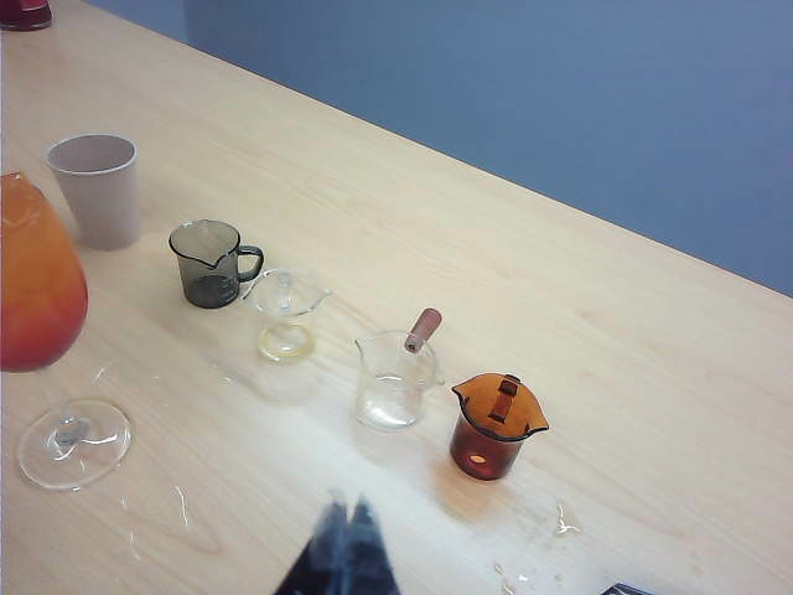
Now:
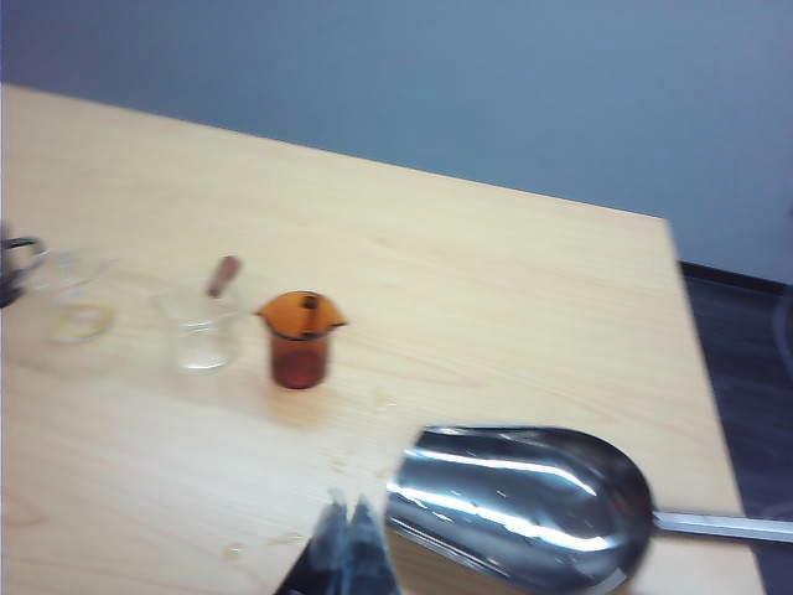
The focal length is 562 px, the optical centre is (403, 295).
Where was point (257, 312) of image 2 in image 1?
[454, 389]
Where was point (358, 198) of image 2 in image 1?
[569, 260]
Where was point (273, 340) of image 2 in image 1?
[463, 421]
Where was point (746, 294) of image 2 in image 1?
out of view
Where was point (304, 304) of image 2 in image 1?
[502, 388]
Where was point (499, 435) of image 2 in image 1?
out of view
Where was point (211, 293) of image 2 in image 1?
[410, 347]
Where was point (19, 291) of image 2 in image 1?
[239, 294]
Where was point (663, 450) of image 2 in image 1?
out of view
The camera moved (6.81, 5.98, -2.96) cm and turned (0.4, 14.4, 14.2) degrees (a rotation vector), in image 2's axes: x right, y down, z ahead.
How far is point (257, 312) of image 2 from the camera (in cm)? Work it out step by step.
Match in image 1: (454, 389)
Lens distortion: small
Corrected for the turn = (454, 389) rotated by (-0.4, -14.4, -14.2) degrees = (336, 395)
Disparity in y = 395 - 312 = 83 px
Pixels from centre = 395 - 295 = 100 px
Depth = (focal length * move down - pixels from centre * move ahead) / disparity = (562 * 5.98 - 100 * (-2.96)) / 83 = (3360.76 - (-296)) / 83 = 3656.76 / 83 = 44.1 cm
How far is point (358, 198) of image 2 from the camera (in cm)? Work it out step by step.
Match in image 1: (569, 260)
Lens distortion: small
Corrected for the turn = (569, 260) rotated by (-0.4, -14.4, -14.2) degrees = (412, 244)
Disparity in x = 412 - 358 = 54 px
Pixels from centre = 412 - 403 = 9 px
Depth = (focal length * move right - pixels from centre * move ahead) / disparity = (562 * 6.81 - 9 * (-2.96)) / 54 = (3827.22 - (-26.64)) / 54 = 3853.86 / 54 = 71.4 cm
